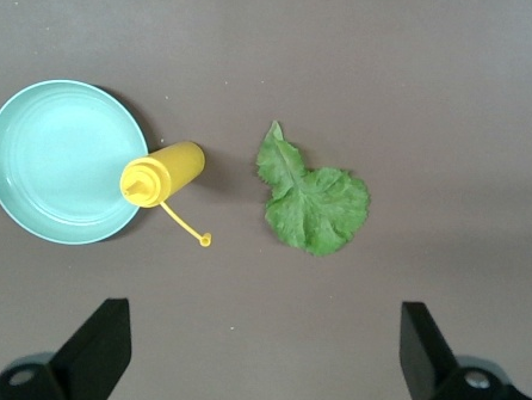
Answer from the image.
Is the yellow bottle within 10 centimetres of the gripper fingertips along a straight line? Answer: No
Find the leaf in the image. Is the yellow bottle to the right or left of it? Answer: Left
